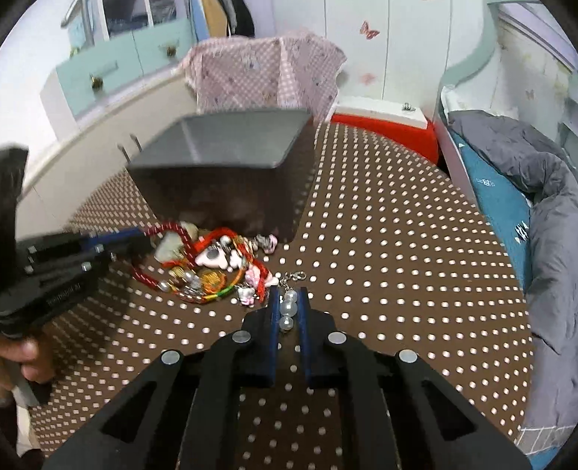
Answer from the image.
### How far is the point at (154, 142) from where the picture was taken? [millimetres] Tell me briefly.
The point at (154, 142) is at a depth of 175 mm.

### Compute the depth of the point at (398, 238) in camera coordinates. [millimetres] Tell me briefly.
The z-distance from the camera to the point at (398, 238) is 163 mm.

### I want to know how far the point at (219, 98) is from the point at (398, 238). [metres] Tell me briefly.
The point at (219, 98) and the point at (398, 238) are 1.052 m apart.

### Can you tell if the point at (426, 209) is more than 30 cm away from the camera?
No

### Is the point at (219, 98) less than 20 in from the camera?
No

